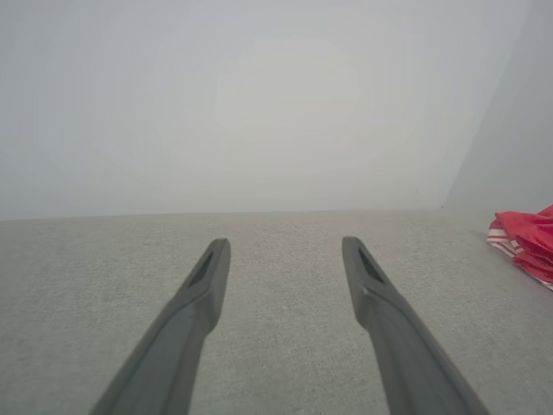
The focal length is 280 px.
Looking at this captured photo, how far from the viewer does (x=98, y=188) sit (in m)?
0.460

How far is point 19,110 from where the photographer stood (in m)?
0.379

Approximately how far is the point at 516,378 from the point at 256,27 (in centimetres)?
48.2

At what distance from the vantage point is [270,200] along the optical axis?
1.844ft

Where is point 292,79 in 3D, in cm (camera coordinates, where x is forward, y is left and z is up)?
(45.5, -2.6, 21.0)

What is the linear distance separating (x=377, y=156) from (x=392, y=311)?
0.561 m

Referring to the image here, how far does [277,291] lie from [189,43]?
358 mm

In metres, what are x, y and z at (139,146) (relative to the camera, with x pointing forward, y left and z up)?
(0.445, 0.213, 0.095)

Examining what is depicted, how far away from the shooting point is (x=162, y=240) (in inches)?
11.86

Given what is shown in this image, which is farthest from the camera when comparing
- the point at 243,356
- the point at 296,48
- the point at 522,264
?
the point at 296,48

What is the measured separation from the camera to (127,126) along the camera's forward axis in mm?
427

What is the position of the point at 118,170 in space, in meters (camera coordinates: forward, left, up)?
(0.455, 0.251, 0.058)

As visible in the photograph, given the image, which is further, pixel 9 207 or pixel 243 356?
pixel 9 207

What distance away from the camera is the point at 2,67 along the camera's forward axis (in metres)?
0.350

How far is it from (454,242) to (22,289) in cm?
43.6

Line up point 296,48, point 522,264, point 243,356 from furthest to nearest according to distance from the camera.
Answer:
point 296,48
point 522,264
point 243,356

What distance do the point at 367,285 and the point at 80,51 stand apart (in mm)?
462

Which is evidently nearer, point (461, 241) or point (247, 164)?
point (461, 241)

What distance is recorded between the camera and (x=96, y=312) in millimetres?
222

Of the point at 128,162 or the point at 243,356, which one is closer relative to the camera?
the point at 243,356

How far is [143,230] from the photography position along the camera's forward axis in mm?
318

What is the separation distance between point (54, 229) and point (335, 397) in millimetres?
327

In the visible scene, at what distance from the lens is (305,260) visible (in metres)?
0.280
